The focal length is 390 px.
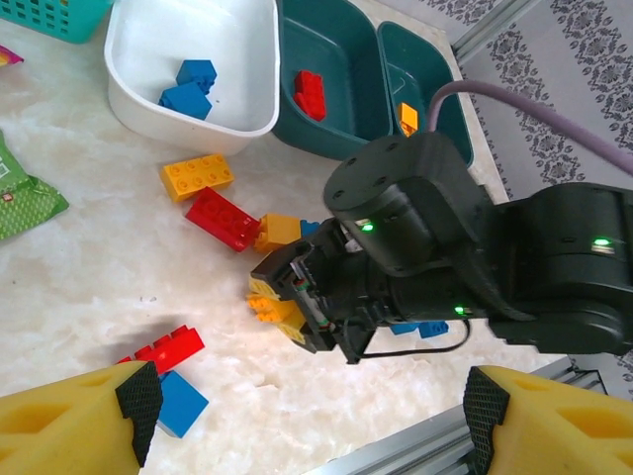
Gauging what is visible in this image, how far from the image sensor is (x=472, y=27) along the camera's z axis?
0.854 metres

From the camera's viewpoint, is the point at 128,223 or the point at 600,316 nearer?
the point at 600,316

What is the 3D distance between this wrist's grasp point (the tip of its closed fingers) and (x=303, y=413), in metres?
0.308

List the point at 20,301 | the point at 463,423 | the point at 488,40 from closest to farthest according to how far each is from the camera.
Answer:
the point at 20,301 < the point at 463,423 < the point at 488,40

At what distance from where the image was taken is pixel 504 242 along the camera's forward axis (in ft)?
0.724

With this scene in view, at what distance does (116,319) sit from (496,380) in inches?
12.06

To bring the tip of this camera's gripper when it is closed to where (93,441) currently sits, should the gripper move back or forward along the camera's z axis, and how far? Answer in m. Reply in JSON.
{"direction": "back", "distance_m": 0.026}

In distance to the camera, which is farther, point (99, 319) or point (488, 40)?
point (488, 40)

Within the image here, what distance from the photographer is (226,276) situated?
378 millimetres

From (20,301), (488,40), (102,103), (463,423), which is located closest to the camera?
(20,301)

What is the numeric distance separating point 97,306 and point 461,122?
22.39 inches

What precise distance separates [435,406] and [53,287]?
42.1 cm

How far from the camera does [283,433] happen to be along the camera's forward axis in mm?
355

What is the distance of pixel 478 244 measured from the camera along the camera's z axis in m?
0.191

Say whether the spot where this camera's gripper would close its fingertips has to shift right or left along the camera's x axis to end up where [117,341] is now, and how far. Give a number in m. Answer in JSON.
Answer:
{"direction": "left", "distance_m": 0.155}

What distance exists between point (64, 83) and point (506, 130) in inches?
31.95

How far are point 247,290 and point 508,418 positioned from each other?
12.84 inches

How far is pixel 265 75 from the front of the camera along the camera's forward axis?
17.23 inches

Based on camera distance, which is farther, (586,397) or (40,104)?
(40,104)

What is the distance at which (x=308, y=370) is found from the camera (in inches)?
15.39

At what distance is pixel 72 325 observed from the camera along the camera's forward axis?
29.6 centimetres

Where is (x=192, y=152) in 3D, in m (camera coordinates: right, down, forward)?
(-0.122, -0.092, 0.405)

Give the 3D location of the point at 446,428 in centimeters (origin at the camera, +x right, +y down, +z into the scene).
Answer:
(16.4, 22.6, 46.4)

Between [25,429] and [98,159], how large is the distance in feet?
1.087

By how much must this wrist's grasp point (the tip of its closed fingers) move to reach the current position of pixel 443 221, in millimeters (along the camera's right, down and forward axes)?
(65, -44, 97)

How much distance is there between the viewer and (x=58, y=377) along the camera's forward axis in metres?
0.280

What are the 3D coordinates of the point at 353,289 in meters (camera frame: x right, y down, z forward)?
(0.030, 0.034, 0.269)
